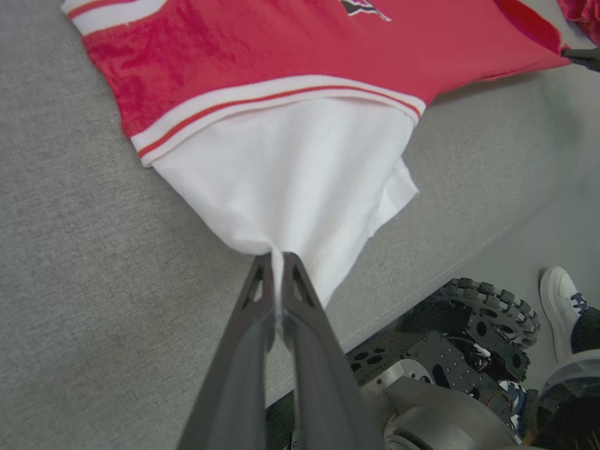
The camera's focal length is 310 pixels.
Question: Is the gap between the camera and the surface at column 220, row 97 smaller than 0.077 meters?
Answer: No

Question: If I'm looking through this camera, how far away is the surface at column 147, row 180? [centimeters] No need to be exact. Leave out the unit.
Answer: 16

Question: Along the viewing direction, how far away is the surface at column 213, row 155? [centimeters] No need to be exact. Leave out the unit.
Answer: 15

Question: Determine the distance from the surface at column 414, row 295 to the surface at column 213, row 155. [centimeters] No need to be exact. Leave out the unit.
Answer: 18

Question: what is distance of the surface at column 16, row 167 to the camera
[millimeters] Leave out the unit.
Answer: 132

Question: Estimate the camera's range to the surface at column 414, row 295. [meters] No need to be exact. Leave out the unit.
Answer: 0.24

